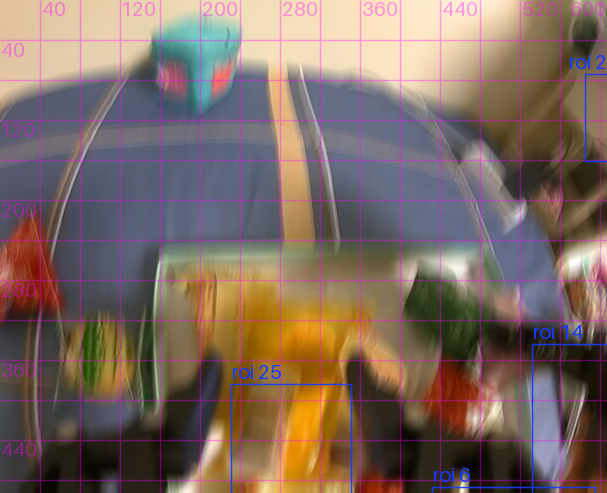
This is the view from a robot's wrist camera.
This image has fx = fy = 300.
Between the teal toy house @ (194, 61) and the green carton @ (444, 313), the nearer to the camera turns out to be the green carton.
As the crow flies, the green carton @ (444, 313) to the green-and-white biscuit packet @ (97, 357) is 22.1 centimeters.
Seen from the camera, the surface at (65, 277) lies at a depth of 16.7 centimeters.
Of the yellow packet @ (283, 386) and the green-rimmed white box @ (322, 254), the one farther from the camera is the green-rimmed white box.
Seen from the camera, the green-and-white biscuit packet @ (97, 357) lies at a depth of 13.6 centimeters.
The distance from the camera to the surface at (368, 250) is 21.2 centimeters.
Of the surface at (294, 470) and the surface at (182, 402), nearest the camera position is the surface at (182, 402).
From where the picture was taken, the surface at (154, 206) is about 21.3 centimeters away.
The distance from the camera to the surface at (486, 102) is 43.6 centimeters.
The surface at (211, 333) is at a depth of 14.1 centimeters.
